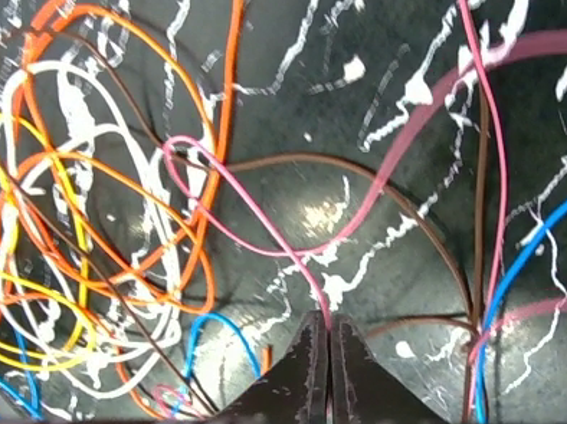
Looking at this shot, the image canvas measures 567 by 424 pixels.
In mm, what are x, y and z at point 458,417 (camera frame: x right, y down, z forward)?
(57, 67, 176)

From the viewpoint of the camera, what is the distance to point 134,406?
26.1 cm

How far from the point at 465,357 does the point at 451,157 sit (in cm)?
6.3

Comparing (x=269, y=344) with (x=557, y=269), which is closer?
(x=557, y=269)

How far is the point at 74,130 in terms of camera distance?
237 mm

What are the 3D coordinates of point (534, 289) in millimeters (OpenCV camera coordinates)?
(72, 22, 155)

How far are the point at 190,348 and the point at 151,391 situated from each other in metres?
0.040

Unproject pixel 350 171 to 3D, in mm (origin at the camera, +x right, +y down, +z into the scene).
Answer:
(21, -12, 177)

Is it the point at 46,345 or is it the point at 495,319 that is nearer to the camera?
the point at 495,319

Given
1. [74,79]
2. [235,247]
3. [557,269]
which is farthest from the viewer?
[74,79]

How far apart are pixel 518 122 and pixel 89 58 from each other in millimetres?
159

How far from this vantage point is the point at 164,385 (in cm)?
24.6

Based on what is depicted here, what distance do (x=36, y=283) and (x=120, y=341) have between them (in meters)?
0.057

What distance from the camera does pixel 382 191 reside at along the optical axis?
17.3cm

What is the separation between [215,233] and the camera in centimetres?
21.2

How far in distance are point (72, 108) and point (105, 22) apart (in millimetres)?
39

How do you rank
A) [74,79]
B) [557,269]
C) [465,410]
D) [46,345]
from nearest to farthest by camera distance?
[557,269], [465,410], [74,79], [46,345]

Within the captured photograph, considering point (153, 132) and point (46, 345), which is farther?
point (46, 345)

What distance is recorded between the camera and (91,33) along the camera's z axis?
22.1 cm

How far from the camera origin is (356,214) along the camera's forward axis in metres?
0.179

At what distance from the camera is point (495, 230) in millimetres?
157

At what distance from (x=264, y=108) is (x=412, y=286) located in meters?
0.075

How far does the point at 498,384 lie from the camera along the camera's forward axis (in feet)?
0.546
